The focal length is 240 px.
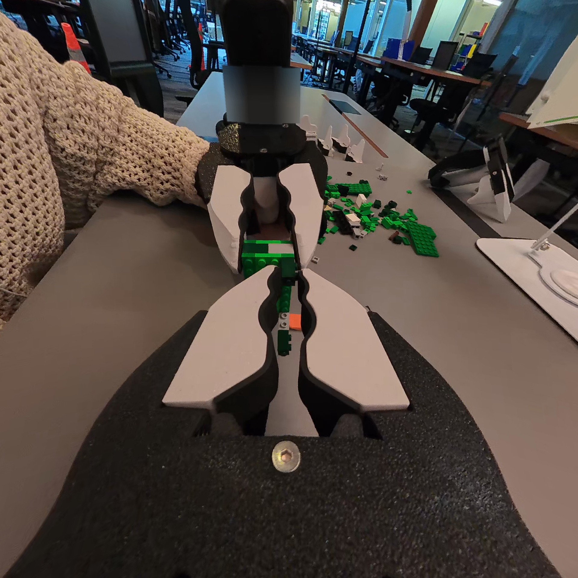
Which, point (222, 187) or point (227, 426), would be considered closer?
point (227, 426)

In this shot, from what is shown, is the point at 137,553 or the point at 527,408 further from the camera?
the point at 527,408

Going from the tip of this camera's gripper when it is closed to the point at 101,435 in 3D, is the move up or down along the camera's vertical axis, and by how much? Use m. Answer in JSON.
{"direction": "down", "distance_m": 0.044}

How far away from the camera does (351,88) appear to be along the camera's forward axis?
4.800 metres

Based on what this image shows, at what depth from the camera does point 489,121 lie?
3.835 metres

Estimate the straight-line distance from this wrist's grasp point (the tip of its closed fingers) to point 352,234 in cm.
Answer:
24.0

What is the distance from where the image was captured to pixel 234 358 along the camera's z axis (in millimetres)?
75

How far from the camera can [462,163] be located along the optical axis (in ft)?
1.548

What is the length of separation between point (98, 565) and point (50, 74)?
0.401m

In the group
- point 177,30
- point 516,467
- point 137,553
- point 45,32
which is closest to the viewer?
point 137,553

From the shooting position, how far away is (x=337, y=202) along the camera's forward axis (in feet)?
1.356

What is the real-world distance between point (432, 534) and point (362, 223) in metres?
0.371

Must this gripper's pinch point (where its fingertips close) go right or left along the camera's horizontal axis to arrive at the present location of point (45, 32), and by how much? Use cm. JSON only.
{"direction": "left", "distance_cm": 261.7}

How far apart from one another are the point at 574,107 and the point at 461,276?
196 mm

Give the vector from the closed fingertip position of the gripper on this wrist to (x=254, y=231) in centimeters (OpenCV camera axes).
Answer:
(-3.1, -4.2, 7.5)

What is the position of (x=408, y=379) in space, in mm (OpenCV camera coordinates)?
(34, 26, 69)

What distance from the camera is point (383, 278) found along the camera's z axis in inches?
11.66

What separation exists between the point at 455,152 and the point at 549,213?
159.1 cm

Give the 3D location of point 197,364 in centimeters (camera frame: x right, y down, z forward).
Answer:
(-2.7, 2.3, 7.3)

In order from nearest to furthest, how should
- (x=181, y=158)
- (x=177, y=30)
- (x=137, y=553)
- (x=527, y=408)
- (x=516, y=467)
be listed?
1. (x=137, y=553)
2. (x=516, y=467)
3. (x=527, y=408)
4. (x=181, y=158)
5. (x=177, y=30)

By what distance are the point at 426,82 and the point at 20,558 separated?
12.307ft

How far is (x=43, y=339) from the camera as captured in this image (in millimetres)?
188

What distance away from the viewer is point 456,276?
1.055 ft

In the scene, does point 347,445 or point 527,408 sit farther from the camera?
point 527,408

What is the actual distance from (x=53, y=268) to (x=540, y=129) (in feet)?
7.021

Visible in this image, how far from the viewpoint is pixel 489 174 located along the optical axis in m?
0.461

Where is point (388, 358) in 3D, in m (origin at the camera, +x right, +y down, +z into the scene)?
(0.031, 0.022, 0.076)
